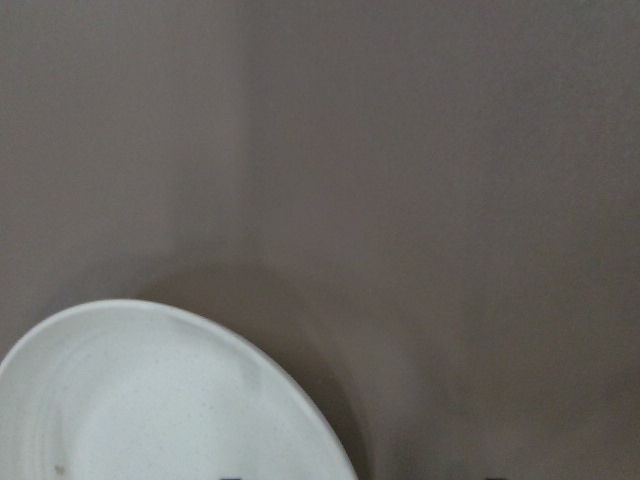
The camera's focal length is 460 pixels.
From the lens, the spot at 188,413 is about 21.2 cm away.
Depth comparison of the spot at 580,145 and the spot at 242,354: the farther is the spot at 242,354.
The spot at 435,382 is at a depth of 17.8 cm.
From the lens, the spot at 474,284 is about 17.0 cm away.
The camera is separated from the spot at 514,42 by 15.7 cm.
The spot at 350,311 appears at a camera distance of 18.7 cm.
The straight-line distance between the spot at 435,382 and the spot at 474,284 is 4.1 cm.
